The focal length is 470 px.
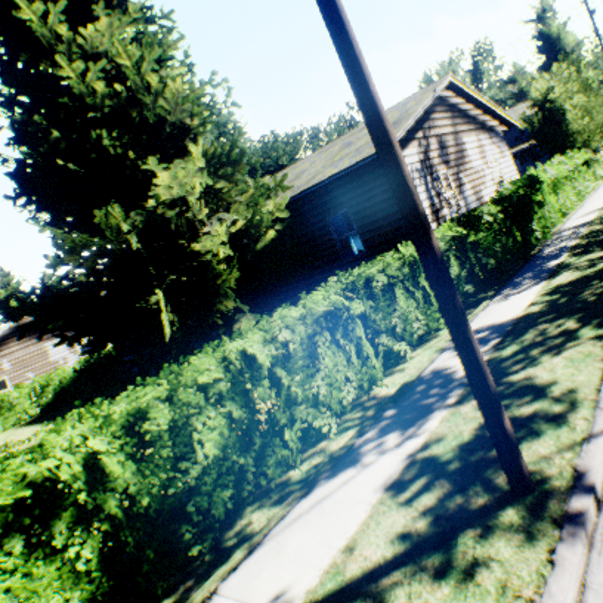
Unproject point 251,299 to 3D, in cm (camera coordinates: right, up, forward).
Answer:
(-161, 15, 1644)

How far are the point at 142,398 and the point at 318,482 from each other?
2372 mm

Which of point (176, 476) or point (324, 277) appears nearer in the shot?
point (176, 476)

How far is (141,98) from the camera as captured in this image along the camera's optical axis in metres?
14.3

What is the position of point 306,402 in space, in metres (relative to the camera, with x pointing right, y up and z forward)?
(0.12, -1.48, 7.30)

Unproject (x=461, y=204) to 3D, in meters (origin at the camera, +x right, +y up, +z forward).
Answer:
(5.49, 3.32, 15.38)

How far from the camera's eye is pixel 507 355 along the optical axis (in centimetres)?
727

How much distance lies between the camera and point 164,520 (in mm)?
5975

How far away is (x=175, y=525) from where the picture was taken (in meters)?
5.59

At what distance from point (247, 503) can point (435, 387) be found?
3.15m

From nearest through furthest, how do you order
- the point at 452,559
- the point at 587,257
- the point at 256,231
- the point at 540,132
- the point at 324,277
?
the point at 452,559 → the point at 587,257 → the point at 256,231 → the point at 324,277 → the point at 540,132

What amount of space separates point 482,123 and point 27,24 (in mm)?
16105

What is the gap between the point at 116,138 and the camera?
12.9m

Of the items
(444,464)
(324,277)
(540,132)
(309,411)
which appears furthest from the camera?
(540,132)

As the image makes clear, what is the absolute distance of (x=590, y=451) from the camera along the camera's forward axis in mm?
4302

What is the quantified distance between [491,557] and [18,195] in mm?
14689

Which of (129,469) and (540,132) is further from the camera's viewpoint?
(540,132)

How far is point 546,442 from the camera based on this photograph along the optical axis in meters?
4.74

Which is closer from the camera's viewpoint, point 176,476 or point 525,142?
point 176,476

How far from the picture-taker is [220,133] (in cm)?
4078

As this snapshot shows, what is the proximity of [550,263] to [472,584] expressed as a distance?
10162 millimetres

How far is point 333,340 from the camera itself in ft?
26.3

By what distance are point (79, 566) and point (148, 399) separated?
1.60m
